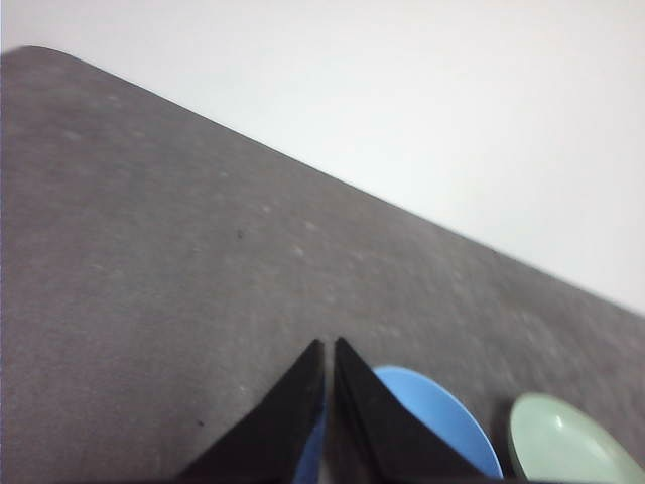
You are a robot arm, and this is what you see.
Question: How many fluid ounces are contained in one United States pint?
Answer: One United States pint contains 16 United States fluid ounces.

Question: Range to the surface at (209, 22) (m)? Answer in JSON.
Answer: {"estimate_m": 0.630}

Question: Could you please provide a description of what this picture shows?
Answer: The picture shows a dark, speckled flat surface against a pale background, with a blue round object and a pale green round object at the lower right, partly behind a black gripper at the bottom edge.

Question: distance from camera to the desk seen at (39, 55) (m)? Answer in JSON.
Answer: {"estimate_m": 0.618}

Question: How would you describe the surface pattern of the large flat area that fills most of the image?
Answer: It is a dark greyish-brown surface with a fine, faintly speckled texture and a few small dark marks.

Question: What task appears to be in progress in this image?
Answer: The exact task is unclear, but a gripper appears to be positioned near round, dish-like objects, possibly in order to handle them.

